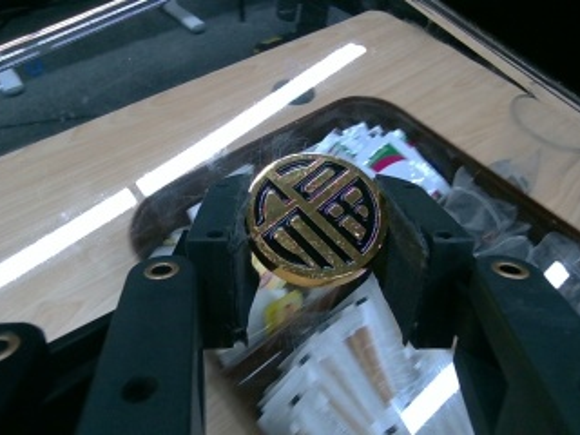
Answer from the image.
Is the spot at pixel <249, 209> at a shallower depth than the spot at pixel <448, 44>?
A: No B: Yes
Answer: B: Yes
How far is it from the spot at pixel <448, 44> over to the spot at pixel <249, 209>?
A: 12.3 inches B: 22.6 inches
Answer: B: 22.6 inches
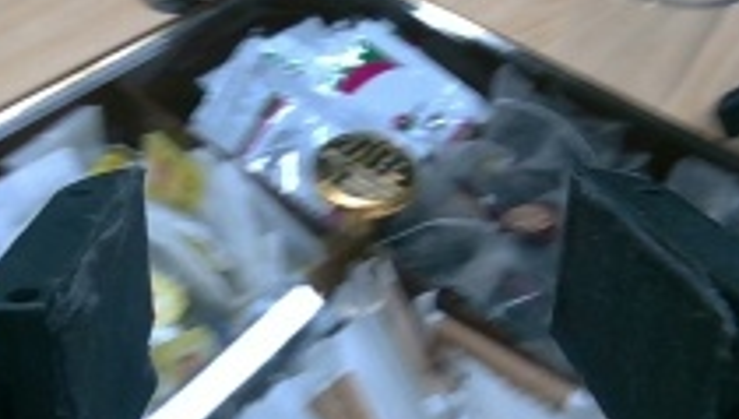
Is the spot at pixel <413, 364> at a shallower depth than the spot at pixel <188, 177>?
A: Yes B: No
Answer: A: Yes
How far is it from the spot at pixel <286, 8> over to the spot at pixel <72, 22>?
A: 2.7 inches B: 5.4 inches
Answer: B: 5.4 inches
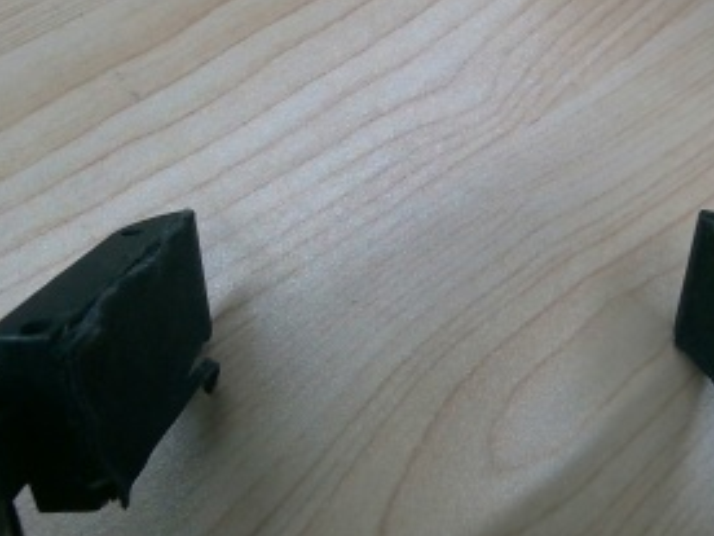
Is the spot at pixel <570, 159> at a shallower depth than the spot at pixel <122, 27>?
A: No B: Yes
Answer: B: Yes
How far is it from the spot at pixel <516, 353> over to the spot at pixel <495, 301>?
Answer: 0.4 inches
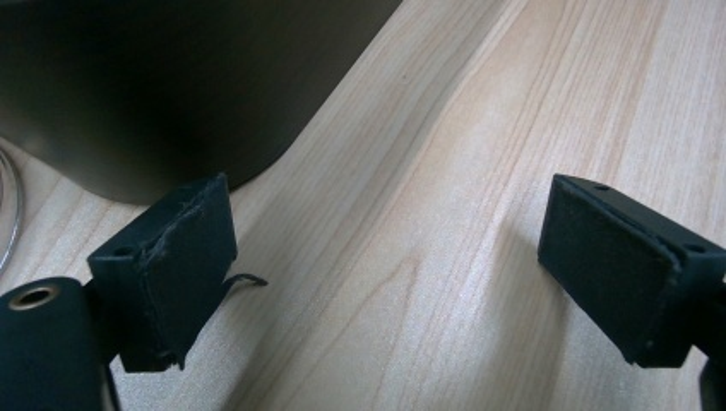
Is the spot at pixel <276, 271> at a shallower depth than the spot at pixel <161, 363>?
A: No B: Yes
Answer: A: No
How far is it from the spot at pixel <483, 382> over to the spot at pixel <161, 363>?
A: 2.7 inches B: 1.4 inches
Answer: A: 2.7 inches
